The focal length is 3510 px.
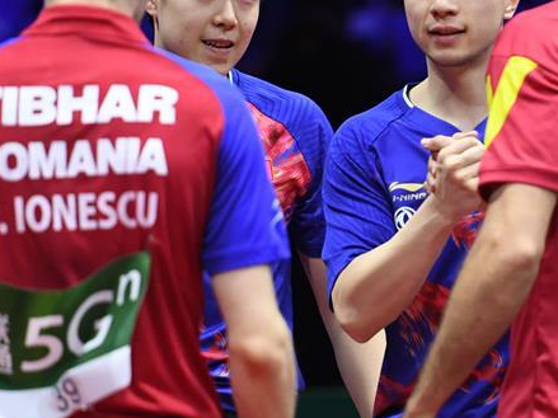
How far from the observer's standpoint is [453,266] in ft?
26.2

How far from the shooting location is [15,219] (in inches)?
237

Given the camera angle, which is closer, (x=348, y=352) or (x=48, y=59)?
(x=48, y=59)

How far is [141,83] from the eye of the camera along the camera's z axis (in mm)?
6130

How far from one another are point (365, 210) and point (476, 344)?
170 cm

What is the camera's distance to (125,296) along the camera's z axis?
603cm

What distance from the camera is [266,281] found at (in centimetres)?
615

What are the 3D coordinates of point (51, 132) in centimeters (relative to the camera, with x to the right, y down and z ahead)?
(-39, -13, 603)

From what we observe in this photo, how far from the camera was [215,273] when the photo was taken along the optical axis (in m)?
6.16

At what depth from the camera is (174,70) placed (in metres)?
6.23

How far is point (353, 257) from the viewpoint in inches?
318

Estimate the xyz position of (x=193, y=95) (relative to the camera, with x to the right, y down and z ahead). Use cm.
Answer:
(-15, -20, 616)

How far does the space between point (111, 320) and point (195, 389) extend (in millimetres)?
249

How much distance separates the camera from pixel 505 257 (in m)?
6.38

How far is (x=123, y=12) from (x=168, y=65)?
145 millimetres

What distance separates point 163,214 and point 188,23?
248 cm

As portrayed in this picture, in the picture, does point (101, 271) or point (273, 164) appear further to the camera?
point (273, 164)

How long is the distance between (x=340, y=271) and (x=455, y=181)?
963mm

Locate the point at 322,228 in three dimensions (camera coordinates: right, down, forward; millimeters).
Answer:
(109, 48, 8846)

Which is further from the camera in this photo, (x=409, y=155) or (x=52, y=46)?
(x=409, y=155)

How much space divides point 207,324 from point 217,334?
0.06m
